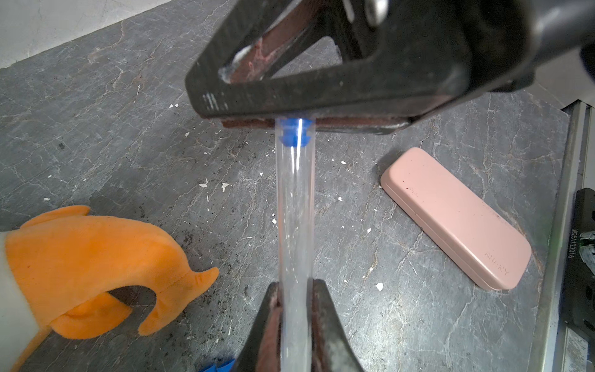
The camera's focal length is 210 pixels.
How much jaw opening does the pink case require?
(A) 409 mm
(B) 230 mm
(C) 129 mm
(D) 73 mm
D
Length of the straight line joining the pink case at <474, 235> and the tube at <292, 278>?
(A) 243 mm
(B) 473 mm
A
